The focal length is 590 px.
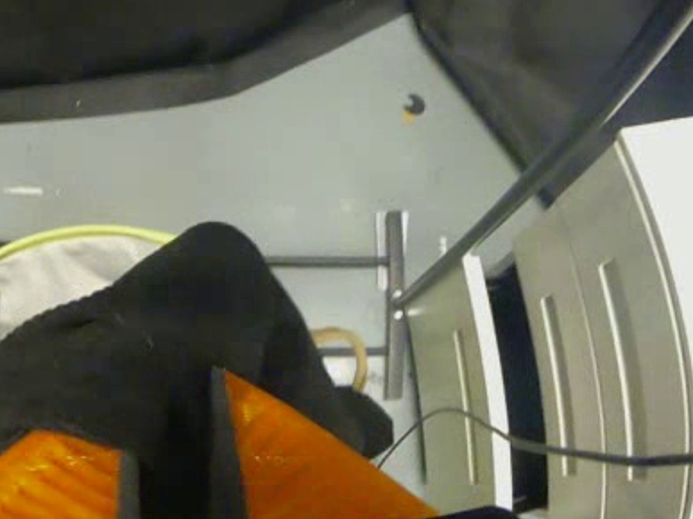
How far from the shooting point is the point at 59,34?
0.82m

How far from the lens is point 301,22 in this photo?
1.04 metres

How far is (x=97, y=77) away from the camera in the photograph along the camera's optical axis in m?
0.96

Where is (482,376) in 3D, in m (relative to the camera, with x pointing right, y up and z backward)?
(0.154, -0.148, -0.611)

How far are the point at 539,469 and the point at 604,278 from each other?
0.36m

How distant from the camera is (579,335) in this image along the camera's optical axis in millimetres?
487

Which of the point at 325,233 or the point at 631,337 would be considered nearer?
the point at 631,337

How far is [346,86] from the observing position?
1.08 metres

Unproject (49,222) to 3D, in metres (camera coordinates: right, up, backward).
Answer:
(-0.512, 0.059, -0.898)

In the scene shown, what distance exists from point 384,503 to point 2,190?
1.03m

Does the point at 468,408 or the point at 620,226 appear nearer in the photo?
the point at 620,226

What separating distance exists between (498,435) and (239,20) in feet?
2.84

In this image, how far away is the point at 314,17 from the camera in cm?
104.3

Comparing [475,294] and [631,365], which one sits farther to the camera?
[475,294]

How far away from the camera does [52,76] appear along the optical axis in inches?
35.89

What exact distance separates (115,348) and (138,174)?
901 millimetres

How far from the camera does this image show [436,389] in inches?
30.85

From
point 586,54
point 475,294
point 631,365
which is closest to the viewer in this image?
point 631,365

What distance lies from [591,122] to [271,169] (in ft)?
2.50

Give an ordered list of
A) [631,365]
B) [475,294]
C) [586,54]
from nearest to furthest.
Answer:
[631,365] < [475,294] < [586,54]

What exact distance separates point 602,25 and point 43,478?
1015 millimetres

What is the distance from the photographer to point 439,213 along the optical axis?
1029 mm

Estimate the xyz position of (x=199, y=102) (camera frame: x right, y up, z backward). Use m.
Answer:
(-0.274, 0.336, -1.020)
